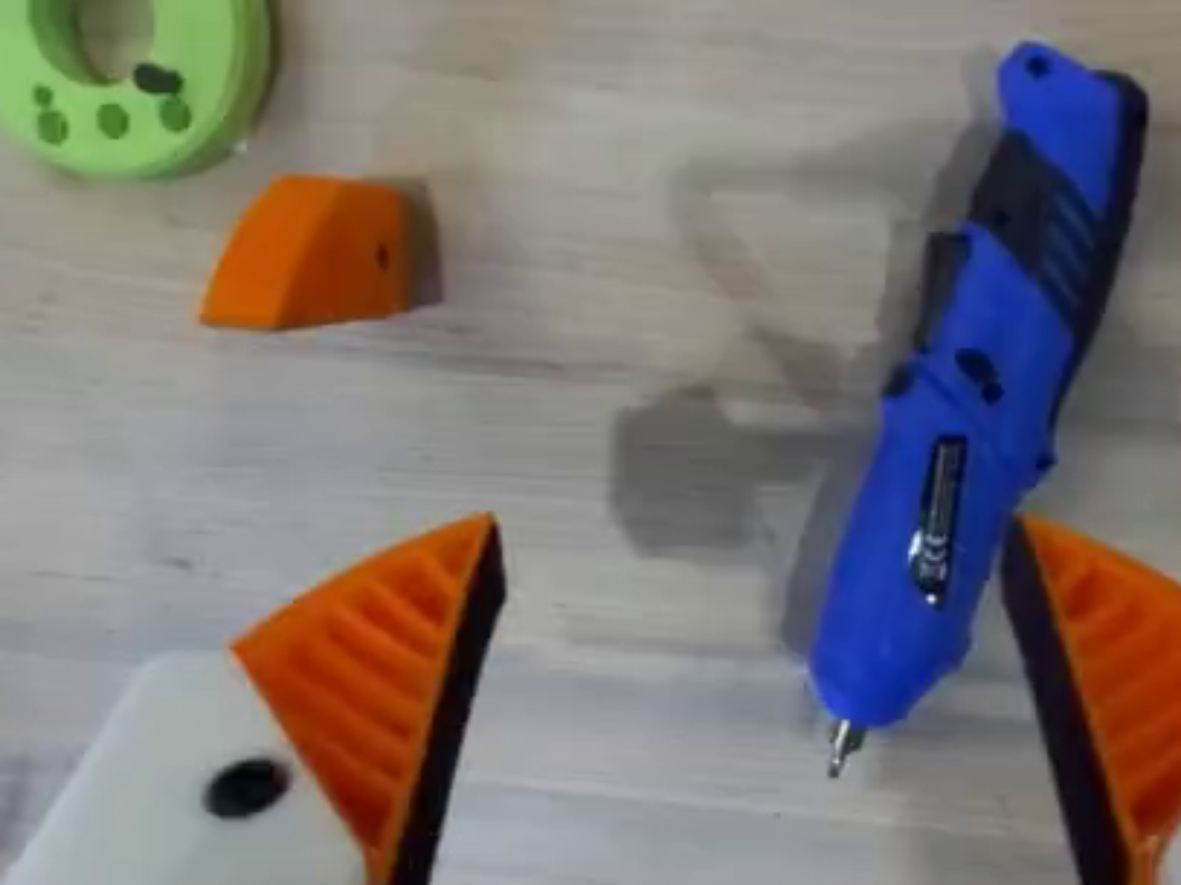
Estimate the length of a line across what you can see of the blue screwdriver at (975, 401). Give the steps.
Physical size: about 19.9 cm
Endpoints: (869, 730), (1083, 67)
Apparent size = sqrt((1083 - 869)^2 + (730 - 67)^2) = 697 px
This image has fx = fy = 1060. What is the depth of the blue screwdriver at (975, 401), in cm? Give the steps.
Distance = focal length * physical size / apparent size = 1060 * 19.9 / 697 = 30.3 cm
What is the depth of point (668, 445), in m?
0.348
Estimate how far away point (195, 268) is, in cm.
34.2
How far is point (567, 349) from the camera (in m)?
0.342
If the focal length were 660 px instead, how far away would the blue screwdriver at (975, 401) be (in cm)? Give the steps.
Distance = focal length * physical size / apparent size = 660 * 19.9 / 697 = 18.8 cm
